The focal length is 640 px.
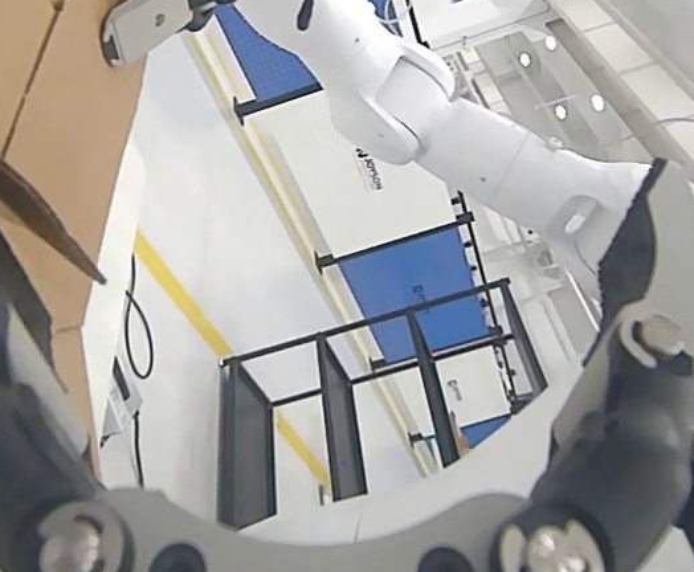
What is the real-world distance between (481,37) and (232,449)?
467.0 cm

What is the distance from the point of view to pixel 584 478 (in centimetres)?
7.6

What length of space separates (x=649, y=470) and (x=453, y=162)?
529 mm

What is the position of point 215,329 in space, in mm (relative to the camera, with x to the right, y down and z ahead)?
(-505, 161, 2515)

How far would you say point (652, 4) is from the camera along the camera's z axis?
4.99 m

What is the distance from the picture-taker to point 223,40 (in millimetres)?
3456

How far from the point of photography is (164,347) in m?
2.09

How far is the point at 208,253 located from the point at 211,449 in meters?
0.78

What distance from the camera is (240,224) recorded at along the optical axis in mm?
3167

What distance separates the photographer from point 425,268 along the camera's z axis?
4.26m

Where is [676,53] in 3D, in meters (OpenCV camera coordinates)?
(2.746, -1.881, 5.037)

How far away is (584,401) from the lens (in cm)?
8.7

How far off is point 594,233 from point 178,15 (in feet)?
1.55

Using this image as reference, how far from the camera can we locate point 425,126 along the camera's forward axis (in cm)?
55.6

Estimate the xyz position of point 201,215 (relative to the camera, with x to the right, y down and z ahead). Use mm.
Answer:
(-619, -295, 2700)

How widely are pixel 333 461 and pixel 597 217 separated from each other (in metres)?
1.63

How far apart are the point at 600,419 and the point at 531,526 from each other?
0.02m

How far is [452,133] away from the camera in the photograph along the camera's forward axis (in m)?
0.57
